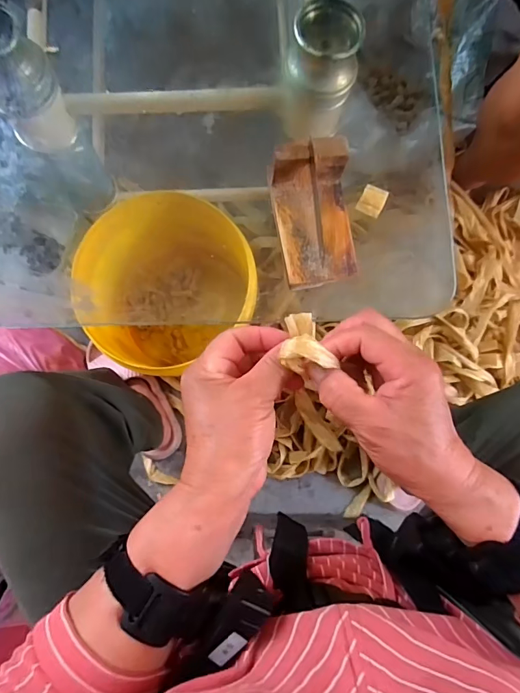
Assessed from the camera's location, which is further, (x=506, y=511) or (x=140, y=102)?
(x=140, y=102)

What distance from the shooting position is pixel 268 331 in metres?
0.293

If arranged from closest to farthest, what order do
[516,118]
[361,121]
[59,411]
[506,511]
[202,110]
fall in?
[506,511], [59,411], [202,110], [516,118], [361,121]

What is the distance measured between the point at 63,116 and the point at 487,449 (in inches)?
23.80

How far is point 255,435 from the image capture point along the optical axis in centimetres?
25.9

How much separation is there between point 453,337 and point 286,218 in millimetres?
436

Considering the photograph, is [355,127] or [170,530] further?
[355,127]

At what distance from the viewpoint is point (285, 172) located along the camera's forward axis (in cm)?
35.6

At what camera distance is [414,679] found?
228 millimetres

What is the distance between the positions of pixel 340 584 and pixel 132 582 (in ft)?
0.553

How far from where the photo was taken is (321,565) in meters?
0.357

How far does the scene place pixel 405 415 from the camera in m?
0.245

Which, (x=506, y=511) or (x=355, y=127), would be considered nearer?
(x=506, y=511)

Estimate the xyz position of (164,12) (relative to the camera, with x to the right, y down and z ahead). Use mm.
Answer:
(-96, -334, 428)

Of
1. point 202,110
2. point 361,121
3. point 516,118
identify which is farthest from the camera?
point 361,121

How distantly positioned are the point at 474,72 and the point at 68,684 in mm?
901

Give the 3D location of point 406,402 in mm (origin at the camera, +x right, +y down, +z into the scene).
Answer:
(84, 32, 247)

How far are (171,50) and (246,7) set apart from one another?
0.289ft

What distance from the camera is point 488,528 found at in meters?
0.247

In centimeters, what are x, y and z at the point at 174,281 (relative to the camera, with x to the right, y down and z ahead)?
(-16.0, -12.2, 80.1)

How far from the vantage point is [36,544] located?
0.350m

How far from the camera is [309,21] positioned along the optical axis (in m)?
0.436

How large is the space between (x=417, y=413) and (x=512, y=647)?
26.4 centimetres
